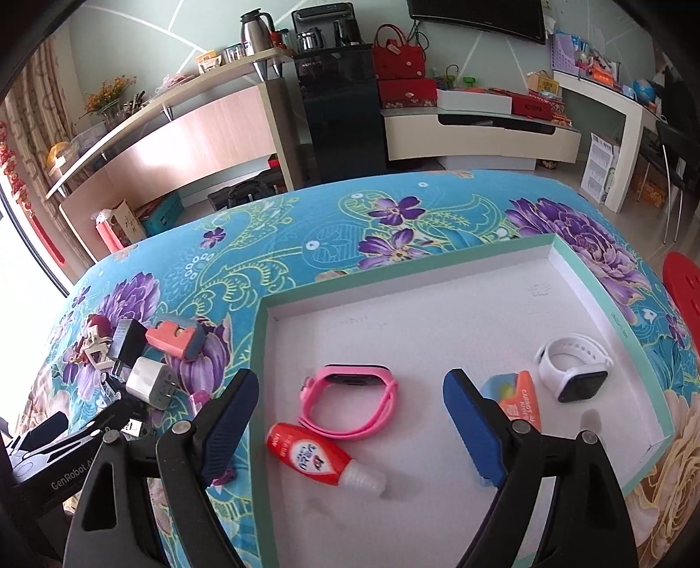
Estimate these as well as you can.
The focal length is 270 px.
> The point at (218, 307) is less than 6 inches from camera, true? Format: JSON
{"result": false}
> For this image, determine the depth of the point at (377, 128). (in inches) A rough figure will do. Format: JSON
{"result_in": 40}
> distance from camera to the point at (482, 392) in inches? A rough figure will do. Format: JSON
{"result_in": 6}
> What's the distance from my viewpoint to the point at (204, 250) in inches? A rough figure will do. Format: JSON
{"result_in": 13}
